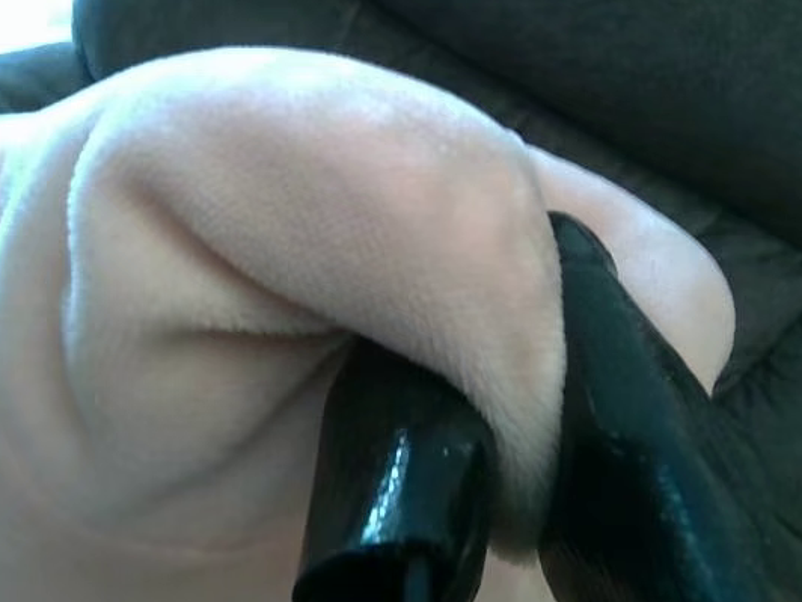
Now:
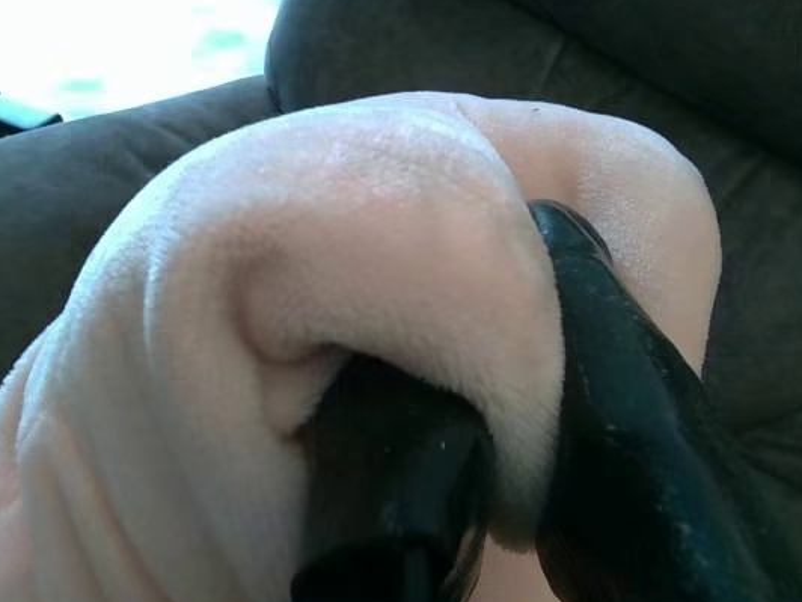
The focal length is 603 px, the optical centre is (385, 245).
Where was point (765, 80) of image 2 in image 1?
[523, 36]
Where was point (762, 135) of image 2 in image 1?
[528, 86]
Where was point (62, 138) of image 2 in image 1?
out of view
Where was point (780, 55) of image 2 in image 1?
[531, 12]
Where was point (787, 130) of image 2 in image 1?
[546, 81]
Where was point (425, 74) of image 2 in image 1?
[229, 32]
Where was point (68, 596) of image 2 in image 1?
out of view
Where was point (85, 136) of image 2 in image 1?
out of view
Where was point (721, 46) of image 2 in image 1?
[486, 4]
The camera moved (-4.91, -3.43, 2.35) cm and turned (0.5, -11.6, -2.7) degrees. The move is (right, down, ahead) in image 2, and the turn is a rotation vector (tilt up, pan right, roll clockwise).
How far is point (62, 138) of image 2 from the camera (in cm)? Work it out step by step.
In image 1: out of view, so can't triangulate
Estimated depth ≈ 47.0 cm
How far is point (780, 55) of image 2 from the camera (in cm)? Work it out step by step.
In image 1: (531, 12)
Lens distortion: small
With the camera's turn undone = (531, 12) rotated by (-0.5, 11.6, 2.7) degrees = (680, 11)
Parallax in x = 680 - 780 = -100 px
Pixels from centre = 680 - 385 = 295 px
Depth = (focal length * move right - pixels from centre * move ahead) / parallax = (603 * (-4.91) - 295 * 2.35) / (-100) = (-2960.73 - 693.25) / (-100) = -3653.98 / (-100) = 36.5 cm
